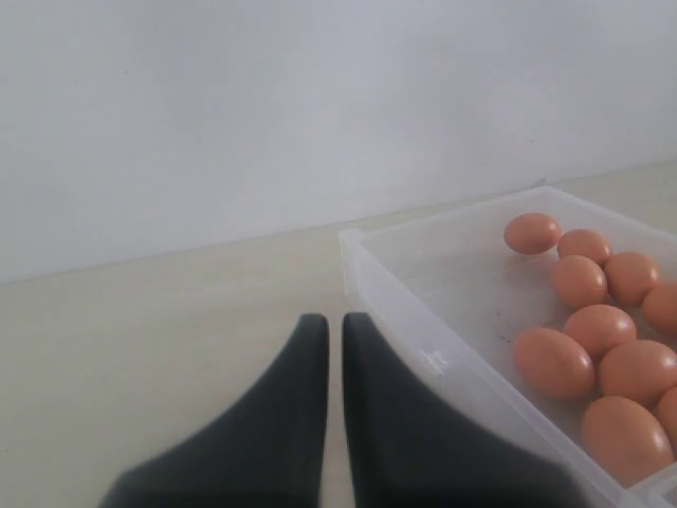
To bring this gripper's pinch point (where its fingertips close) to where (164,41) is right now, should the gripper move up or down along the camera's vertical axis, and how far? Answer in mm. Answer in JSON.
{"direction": "up", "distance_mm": 226}

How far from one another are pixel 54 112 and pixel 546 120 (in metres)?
0.580

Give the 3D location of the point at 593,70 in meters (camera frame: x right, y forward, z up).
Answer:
(0.322, 0.658, 0.200)

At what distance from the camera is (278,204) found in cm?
65.4

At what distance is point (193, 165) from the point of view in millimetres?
609

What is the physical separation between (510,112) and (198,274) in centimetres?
43.4

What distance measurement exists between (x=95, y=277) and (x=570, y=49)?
0.638 meters

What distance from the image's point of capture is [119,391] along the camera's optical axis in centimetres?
43.9

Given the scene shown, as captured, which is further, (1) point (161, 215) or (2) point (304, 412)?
(1) point (161, 215)

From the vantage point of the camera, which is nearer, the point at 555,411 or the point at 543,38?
the point at 555,411

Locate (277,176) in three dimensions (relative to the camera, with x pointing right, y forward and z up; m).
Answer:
(-0.072, 0.636, 0.066)

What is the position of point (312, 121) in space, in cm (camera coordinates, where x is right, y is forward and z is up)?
(-2.8, 61.3, 12.9)

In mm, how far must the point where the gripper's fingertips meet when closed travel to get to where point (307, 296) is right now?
418

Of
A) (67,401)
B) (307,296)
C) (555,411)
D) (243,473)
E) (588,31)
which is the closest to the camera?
(243,473)

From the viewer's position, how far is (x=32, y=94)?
54.0cm

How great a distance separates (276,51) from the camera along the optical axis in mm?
568

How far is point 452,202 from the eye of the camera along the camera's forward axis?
2.311 ft

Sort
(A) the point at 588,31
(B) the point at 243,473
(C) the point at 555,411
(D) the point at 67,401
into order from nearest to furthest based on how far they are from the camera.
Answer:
(B) the point at 243,473 < (C) the point at 555,411 < (D) the point at 67,401 < (A) the point at 588,31

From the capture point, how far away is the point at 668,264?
422mm

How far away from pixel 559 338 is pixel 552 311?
0.098 meters

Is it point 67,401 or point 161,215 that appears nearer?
point 67,401

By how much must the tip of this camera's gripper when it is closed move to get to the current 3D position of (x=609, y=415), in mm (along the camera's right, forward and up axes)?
(154, 180, -73)

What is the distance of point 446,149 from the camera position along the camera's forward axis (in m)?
0.666

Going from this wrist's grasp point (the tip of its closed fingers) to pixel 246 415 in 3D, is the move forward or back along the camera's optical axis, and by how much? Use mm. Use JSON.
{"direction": "back", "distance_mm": 43}

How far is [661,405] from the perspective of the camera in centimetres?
30.8

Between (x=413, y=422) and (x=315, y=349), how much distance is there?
2.8 centimetres

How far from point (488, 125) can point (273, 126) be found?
0.892 ft
